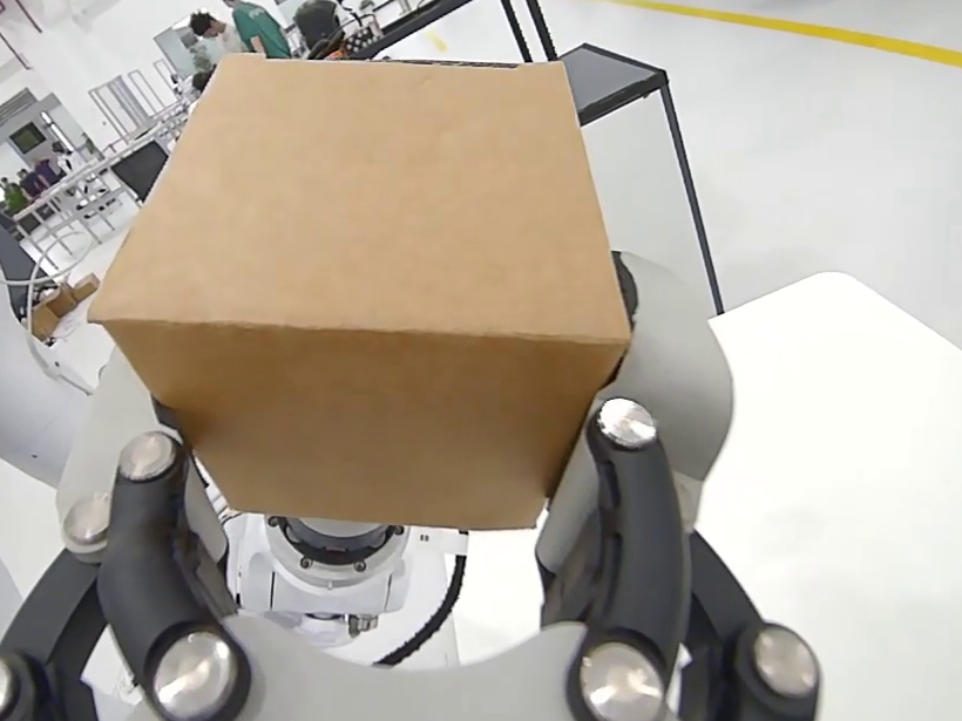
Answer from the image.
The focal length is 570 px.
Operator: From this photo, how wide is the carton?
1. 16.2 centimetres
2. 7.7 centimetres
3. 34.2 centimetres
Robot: 2
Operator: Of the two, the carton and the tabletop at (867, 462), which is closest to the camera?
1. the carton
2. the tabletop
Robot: 1
